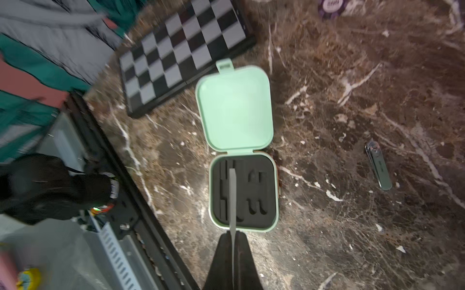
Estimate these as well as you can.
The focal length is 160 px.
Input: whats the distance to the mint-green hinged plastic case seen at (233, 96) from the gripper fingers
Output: 17 cm.
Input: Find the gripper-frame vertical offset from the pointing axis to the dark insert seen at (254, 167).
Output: Down 5 cm.
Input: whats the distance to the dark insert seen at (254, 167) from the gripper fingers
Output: 16 cm.
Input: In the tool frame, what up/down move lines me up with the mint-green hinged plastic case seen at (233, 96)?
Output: Up 5 cm.
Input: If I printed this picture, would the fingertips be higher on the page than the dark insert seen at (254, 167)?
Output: No.
